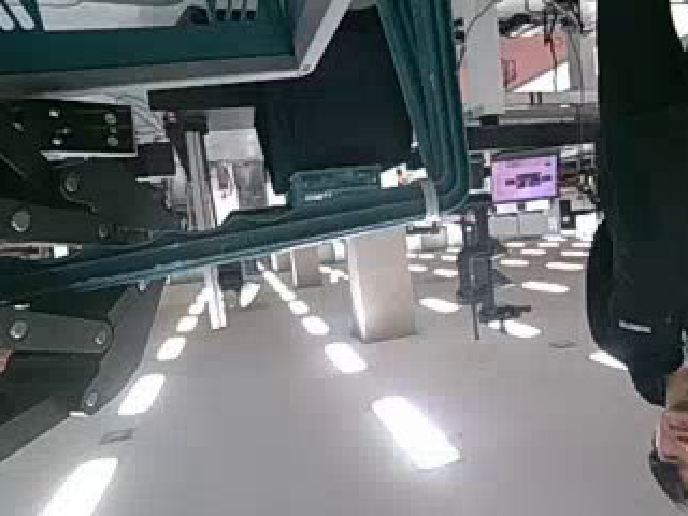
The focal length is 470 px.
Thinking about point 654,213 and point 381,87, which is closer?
point 654,213

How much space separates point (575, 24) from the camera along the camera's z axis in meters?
2.052

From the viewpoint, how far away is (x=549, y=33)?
2.087 metres

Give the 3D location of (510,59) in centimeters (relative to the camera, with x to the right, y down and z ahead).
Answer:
(90.7, -108.4, 249.0)

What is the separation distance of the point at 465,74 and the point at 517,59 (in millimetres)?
780

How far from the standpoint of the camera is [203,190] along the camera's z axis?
2.718 m

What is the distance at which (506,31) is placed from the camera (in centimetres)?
211.6

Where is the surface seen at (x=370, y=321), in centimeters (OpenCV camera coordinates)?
(36.2, 84.0, 614.3)

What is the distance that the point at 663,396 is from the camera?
3.670ft

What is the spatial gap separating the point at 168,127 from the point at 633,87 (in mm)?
2332

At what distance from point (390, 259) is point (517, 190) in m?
4.226

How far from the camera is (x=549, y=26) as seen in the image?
6.725ft

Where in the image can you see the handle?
(235, 233)

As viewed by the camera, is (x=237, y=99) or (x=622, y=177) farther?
(x=237, y=99)

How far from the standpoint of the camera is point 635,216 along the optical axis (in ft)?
3.541

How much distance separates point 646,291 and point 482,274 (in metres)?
1.302

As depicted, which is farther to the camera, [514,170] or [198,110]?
[198,110]

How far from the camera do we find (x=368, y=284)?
6.177 m
